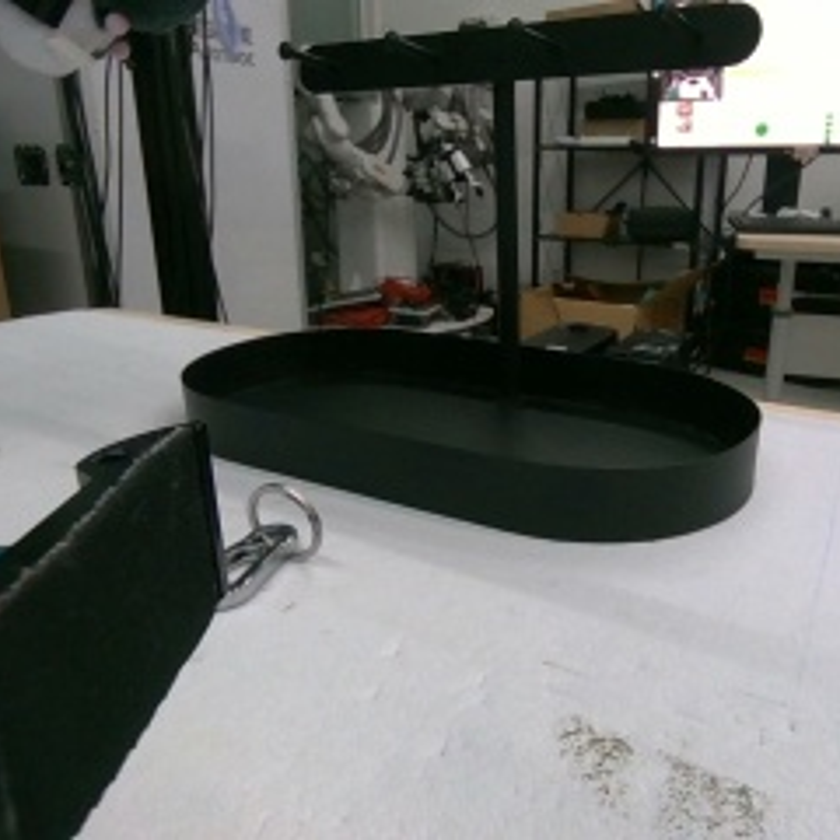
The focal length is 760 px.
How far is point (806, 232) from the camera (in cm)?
147.0
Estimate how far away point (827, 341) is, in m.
1.797
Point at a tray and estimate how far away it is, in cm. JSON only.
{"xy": [533, 442], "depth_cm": 38.4}
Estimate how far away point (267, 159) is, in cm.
220.4
